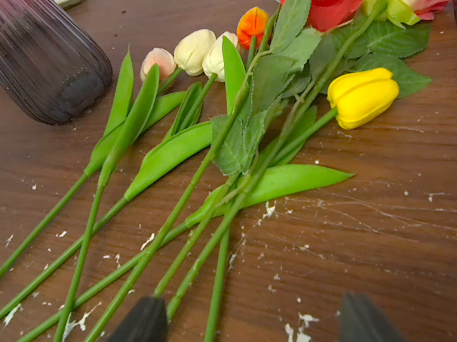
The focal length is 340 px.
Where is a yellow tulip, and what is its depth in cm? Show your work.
Pixel: (362, 94)
Edges: (335, 107), (395, 81)
Size in pixels = √((395 - 335)² + (107 - 81)²) = 65 px
Real size ≈ 4.2 cm
Distance = focal length · real size / size in pixels = 340 · 4.2 / 65 = 22.0 cm
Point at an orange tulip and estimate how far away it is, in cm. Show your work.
Pixel: (254, 20)
Edges: (244, 48), (258, 7)
Size in pixels = √((258 - 244)² + (48 - 7)²) = 43 px
Real size ≈ 4.0 cm
Distance = focal length · real size / size in pixels = 340 · 4.0 / 43 = 31.6 cm
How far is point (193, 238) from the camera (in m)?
0.22
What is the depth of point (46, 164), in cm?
35.4
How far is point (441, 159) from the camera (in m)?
0.21
